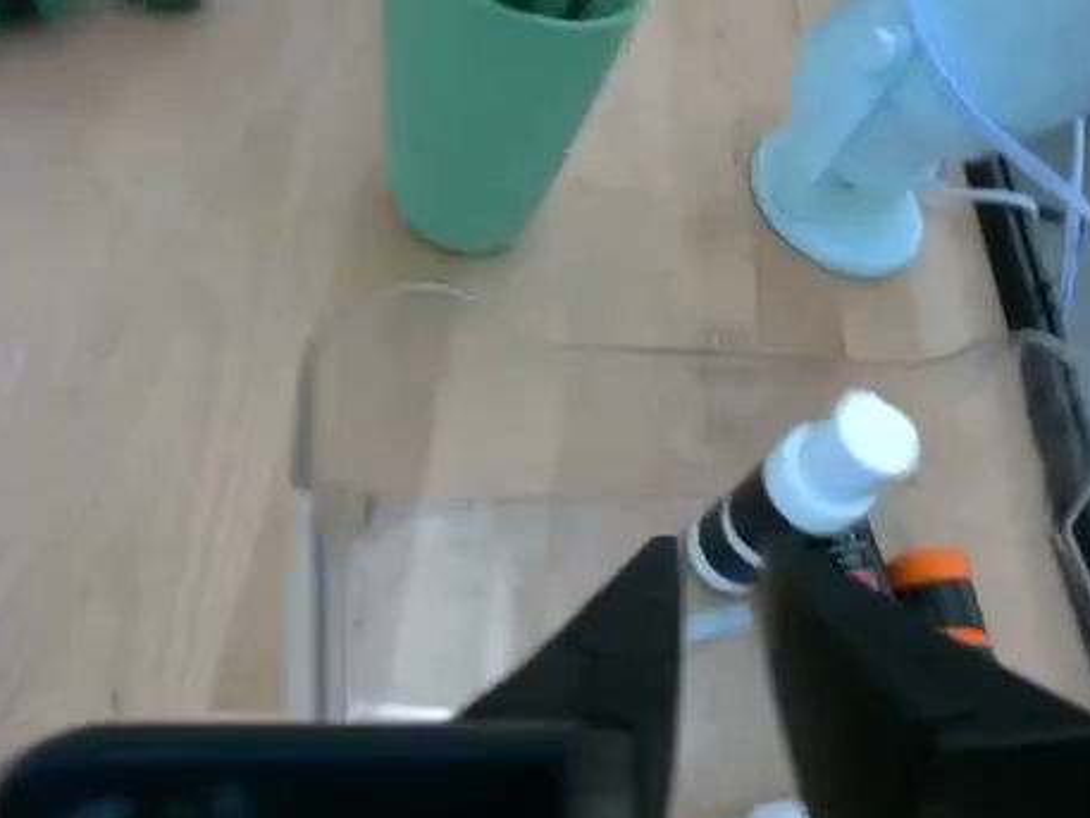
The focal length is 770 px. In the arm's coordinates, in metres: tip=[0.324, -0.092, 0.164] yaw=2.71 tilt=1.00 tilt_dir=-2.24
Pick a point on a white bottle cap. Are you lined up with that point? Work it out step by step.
White bottle cap: pixel (855, 451)
Where the gripper would land if lowered vertically: (494, 774)
Offset right in the picture ≈ 0.071 m
Offset up in the picture ≈ 0.069 m
Picture right, in the arm's axes = (cos(yaw), sin(yaw)) = (cos(2.71), sin(2.71)) = (-0.908, 0.418)
Picture up, in the arm's axes = (-sin(yaw), cos(yaw)) = (-0.418, -0.908)
Move = offset right × picture right + offset up × picture up = 0.071 × (-0.908, 0.418) + 0.069 × (-0.418, -0.908) = (-0.093, -0.033) m
Target = tip + move = (0.324, -0.092) + (-0.093, -0.033) = (0.231, -0.125) m
Length of the move = √((-0.093)² + (-0.033)²) = 0.099 m
Lined up (within 0.02 m)? 0.099 ≥ 0.02, so no
